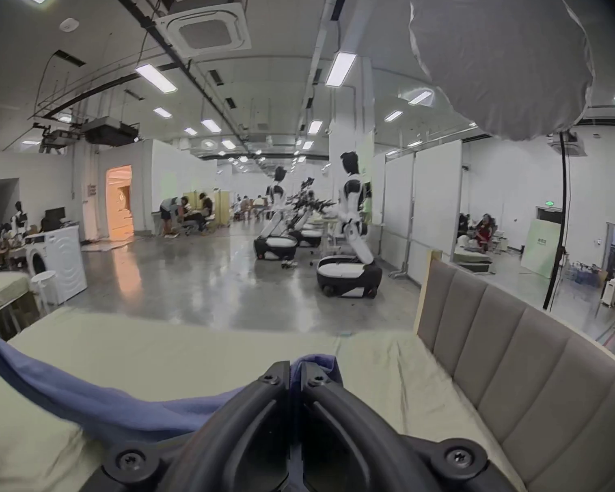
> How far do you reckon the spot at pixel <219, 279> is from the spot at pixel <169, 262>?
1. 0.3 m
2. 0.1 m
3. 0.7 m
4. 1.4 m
4
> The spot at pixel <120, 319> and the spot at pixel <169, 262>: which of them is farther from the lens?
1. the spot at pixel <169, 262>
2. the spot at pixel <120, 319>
1
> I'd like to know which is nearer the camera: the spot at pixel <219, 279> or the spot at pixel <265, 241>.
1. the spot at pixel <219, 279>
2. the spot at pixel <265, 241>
1
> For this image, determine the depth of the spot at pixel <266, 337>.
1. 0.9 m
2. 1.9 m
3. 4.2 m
1
